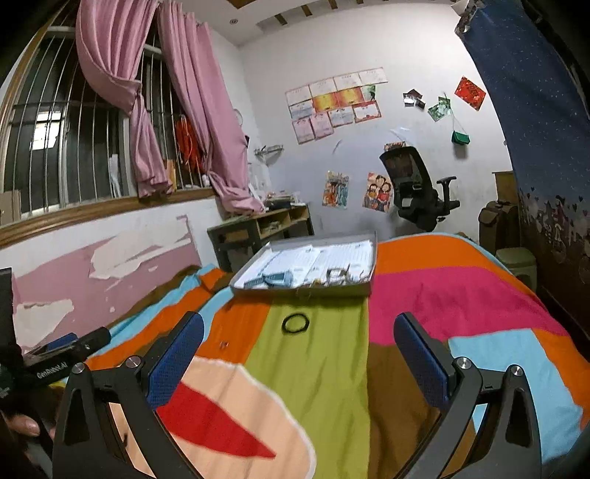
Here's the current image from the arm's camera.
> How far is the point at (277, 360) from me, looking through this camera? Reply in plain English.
Depth: 0.35 m.
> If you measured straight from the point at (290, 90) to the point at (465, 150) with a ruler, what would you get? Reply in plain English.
Approximately 2.07 m.
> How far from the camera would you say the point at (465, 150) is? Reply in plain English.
Depth: 1.70 m.
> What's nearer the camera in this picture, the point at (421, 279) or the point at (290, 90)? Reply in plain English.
That would be the point at (421, 279).
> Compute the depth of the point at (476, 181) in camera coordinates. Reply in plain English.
Roughly 1.74 m.
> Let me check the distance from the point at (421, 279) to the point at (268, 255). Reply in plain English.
It comes to 0.46 m.
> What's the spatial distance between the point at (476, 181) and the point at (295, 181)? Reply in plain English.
Around 2.03 m.
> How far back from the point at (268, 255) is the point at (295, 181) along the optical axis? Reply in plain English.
It's 1.75 m deeper.
